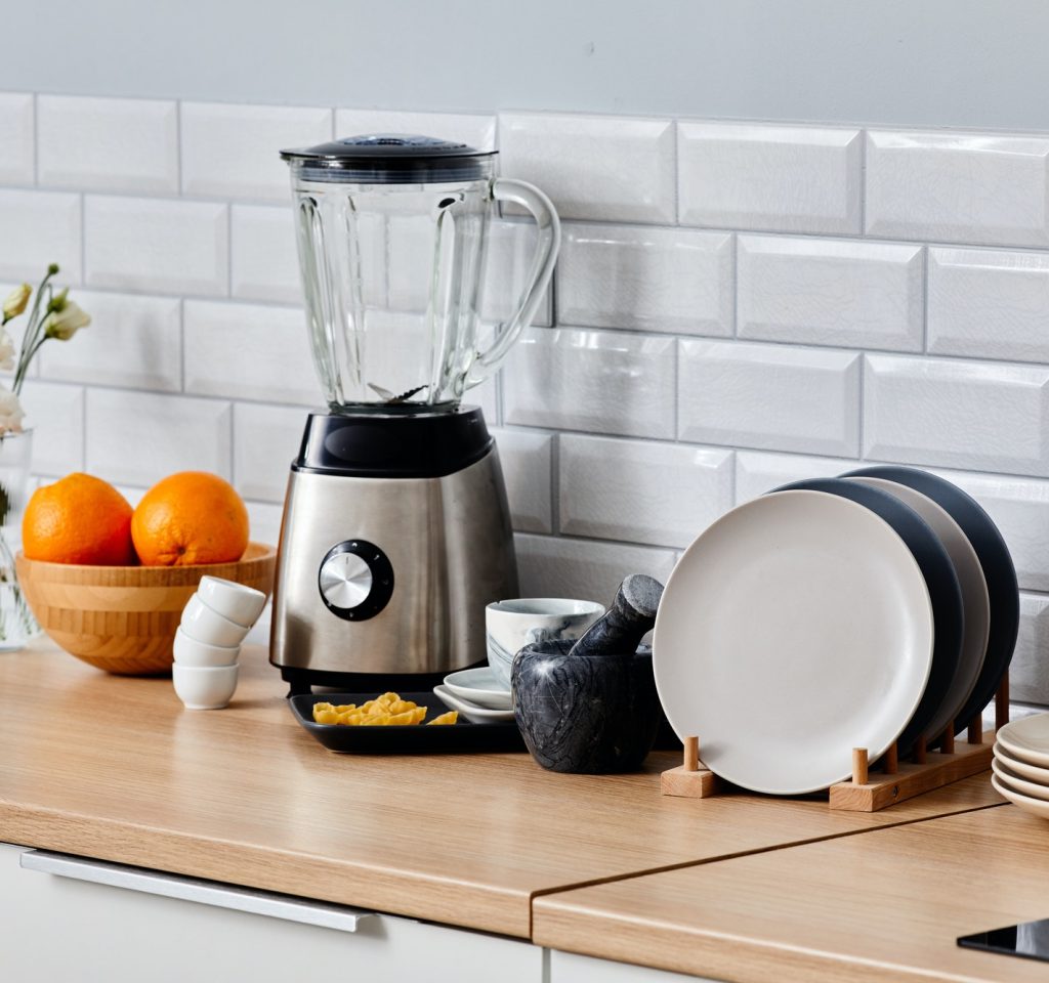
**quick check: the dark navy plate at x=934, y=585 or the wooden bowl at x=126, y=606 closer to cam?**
The dark navy plate.

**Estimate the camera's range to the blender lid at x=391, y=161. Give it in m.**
2.11 meters.

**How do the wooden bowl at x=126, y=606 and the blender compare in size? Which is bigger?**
The blender.

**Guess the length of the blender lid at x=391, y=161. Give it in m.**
0.15 meters.

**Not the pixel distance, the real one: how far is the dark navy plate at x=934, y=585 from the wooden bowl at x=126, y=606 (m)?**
0.66 meters.

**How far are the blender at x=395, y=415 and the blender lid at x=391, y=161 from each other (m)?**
0.20 meters.

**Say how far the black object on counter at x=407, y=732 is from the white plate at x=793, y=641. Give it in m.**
0.28 meters.

